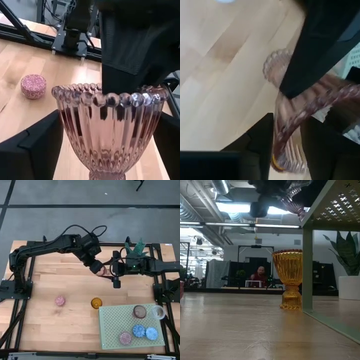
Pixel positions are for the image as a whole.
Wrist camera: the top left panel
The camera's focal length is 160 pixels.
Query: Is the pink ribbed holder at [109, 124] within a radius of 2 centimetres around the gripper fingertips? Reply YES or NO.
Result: NO
